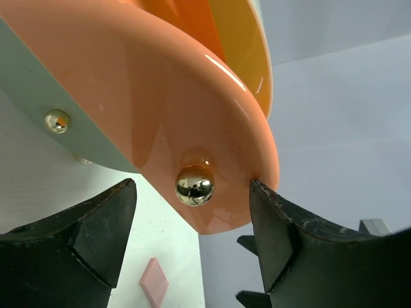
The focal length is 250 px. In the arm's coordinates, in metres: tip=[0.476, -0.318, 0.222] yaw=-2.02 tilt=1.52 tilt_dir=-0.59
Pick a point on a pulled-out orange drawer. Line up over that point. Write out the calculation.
Pulled-out orange drawer: at (193, 109)
Where the gripper would land: (191, 185)
Error right in the picture ~ -0.047 m
Error up in the picture ~ 0.014 m
Picture right, in the arm's axes = (cos(yaw), sin(yaw)) = (cos(-2.02), sin(-2.02)) = (-0.434, -0.901)
Picture up, in the arm's axes = (-sin(yaw), cos(yaw)) = (0.901, -0.434)
Move = error right * picture right + error up * picture up = -0.047 * (-0.434, -0.901) + 0.014 * (0.901, -0.434) = (0.033, 0.036) m
New position = tip + move = (0.476, -0.318) + (0.033, 0.036) = (0.509, -0.282) m
Length of the move = sqrt(0.033**2 + 0.036**2) = 0.049 m
Lined up to begin with (within 0.02 m)? 0.049 >= 0.02, so no
